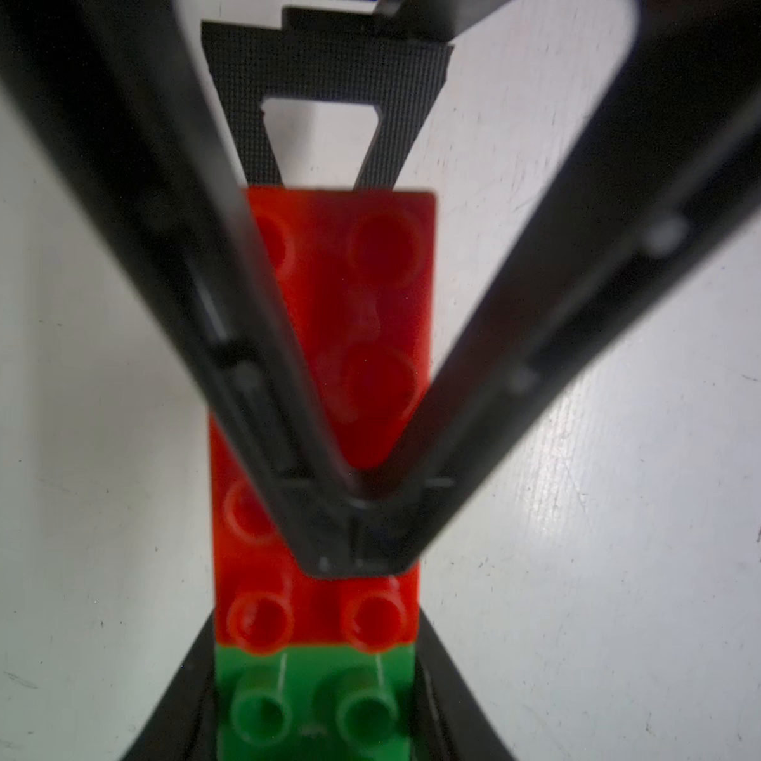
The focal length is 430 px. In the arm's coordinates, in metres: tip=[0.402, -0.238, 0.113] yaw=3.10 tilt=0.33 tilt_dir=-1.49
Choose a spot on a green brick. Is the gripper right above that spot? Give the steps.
Green brick: at (312, 698)
Where the gripper would land: (321, 616)
Gap right in the image: about 0.000 m
Gap up in the image: about 0.006 m, ignoring height (the point only appears below the landing spot because of the viewpoint)
Image right, in the arm's axes = (cos(yaw), sin(yaw)) = (cos(3.10), sin(3.10)) = (-0.999, 0.042)
Image up, in the arm's axes = (-sin(yaw), cos(yaw)) = (-0.042, -0.999)
Move = gap right * image right + gap up * image up = 0.000 * (-0.999, 0.042) + 0.006 * (-0.042, -0.999) = (0.000, -0.006) m
Goal = tip + move = (0.402, -0.238) + (0.000, -0.006) = (0.402, -0.244) m
Length of the move = sqrt(0.000^2 + (-0.006)^2) = 0.006 m
Lined up (within 0.02 m)? 0.006 < 0.02, so yes
